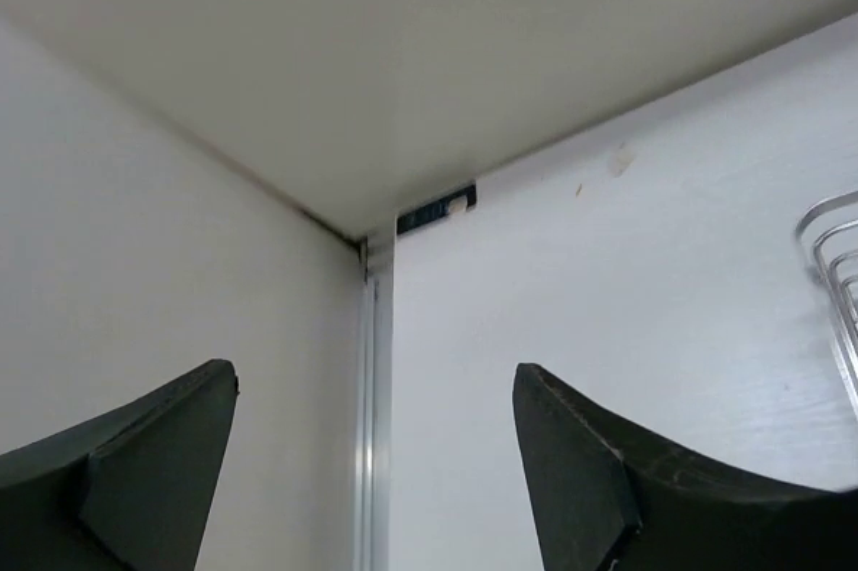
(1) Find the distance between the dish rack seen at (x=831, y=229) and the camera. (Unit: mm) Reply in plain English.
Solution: About 394 millimeters from the camera.
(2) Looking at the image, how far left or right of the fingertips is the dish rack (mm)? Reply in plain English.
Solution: About 312 millimeters right, I think.
